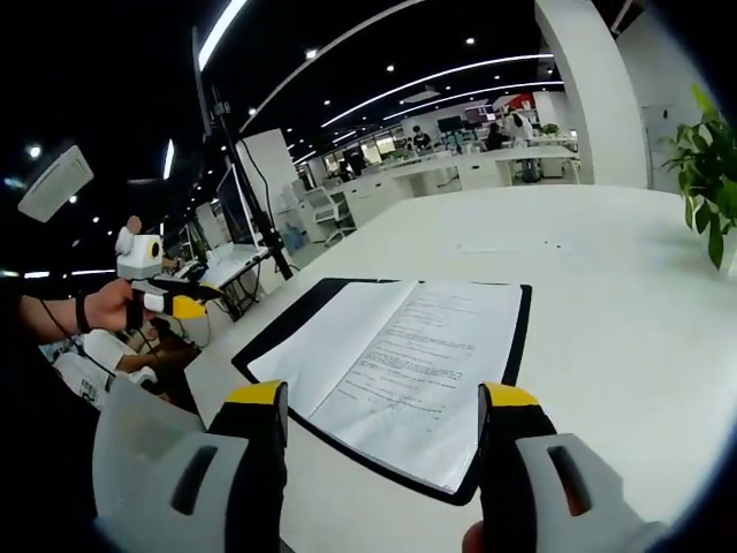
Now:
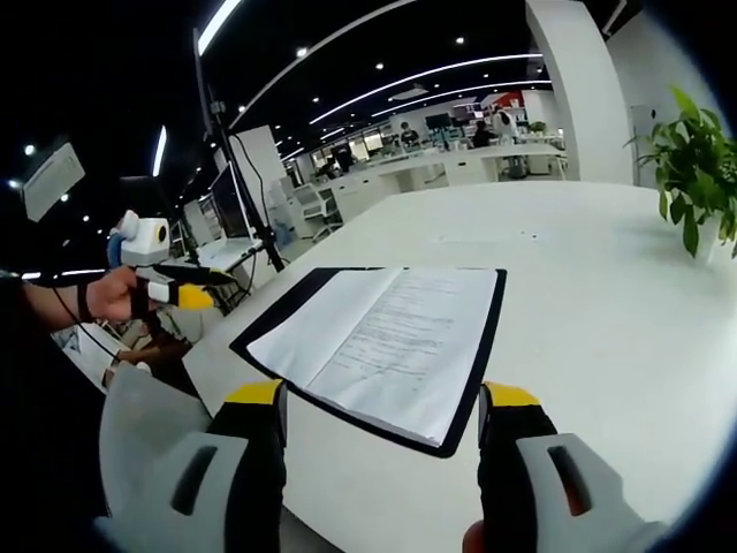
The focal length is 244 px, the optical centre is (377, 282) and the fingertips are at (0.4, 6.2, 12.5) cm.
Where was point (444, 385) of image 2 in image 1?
[462, 426]
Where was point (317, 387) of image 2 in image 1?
[321, 419]
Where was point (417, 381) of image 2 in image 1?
[432, 421]
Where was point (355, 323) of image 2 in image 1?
[364, 345]
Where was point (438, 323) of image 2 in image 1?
[457, 349]
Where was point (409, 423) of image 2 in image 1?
[422, 469]
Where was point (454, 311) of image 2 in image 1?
[475, 335]
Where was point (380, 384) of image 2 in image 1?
[391, 420]
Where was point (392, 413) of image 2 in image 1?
[403, 456]
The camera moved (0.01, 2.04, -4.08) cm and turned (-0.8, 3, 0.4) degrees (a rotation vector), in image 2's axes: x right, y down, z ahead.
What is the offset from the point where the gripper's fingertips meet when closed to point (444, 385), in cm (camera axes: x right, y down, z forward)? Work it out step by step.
Same point in image 1: (462, 426)
Lens distortion: too large to triangulate
Depth: about 23.3 cm
Right of the camera: about 7.0 cm
Down from the camera: about 10.9 cm
Offset = (right, down, depth) - fingertips = (7.0, 10.9, 23.3) - (0.4, 6.2, 12.5) = (6.6, 4.7, 10.8) cm
Would closing now pinch that exact spot? no
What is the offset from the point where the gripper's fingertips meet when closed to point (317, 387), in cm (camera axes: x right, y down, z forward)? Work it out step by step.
Same point in image 1: (321, 419)
Lens distortion: too large to triangulate
Depth: about 28.3 cm
Right of the camera: about -7.7 cm
Down from the camera: about 13.4 cm
Offset = (right, down, depth) - fingertips = (-7.7, 13.4, 28.3) - (0.4, 6.2, 12.5) = (-8.1, 7.2, 15.8) cm
Would closing now pinch that exact spot? no
